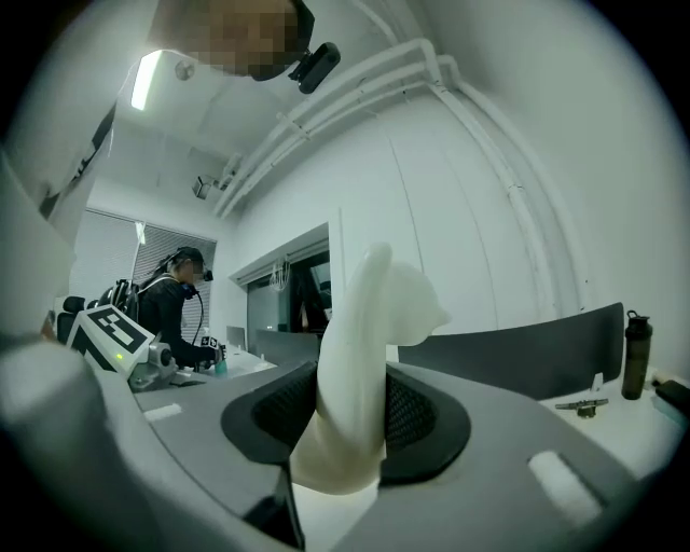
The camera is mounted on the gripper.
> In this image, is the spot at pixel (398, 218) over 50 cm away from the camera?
Yes.
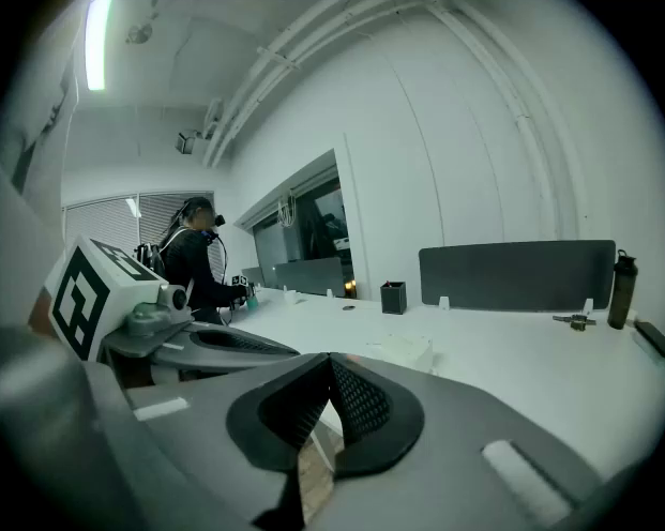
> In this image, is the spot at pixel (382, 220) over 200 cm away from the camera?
No.
